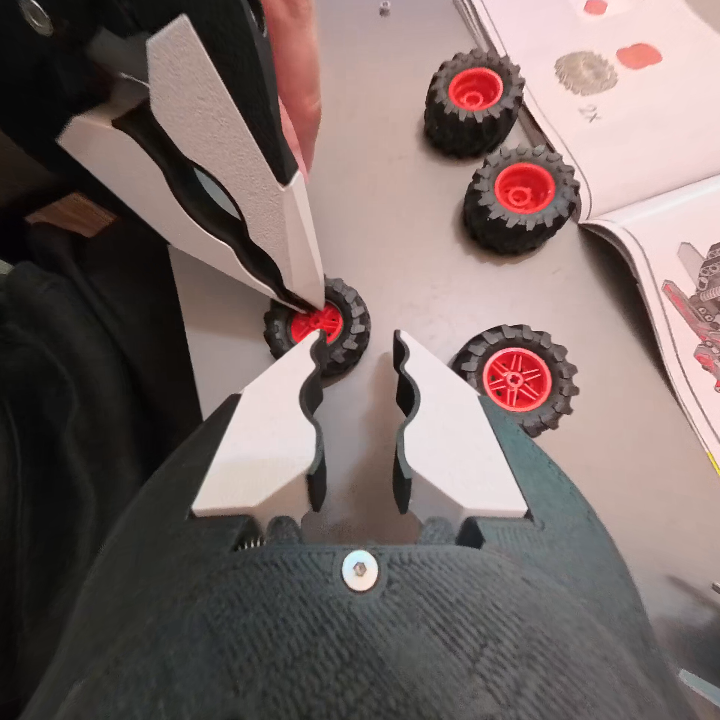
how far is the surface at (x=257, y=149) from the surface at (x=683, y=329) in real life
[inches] 8.3 in
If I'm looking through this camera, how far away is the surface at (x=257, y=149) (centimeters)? 9.1 cm
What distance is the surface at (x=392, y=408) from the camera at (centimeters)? 16.9 cm
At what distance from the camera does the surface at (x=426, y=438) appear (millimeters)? 78 mm
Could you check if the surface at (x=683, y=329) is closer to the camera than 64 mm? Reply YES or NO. NO
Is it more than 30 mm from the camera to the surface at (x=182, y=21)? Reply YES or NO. YES
